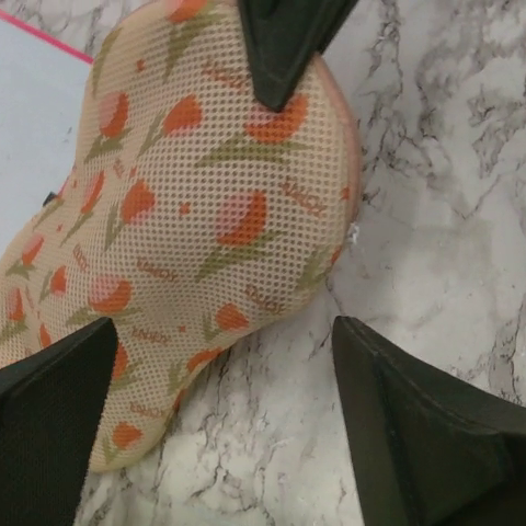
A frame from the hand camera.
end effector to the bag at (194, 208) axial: 3.1 in
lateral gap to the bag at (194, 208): left 0.6 in
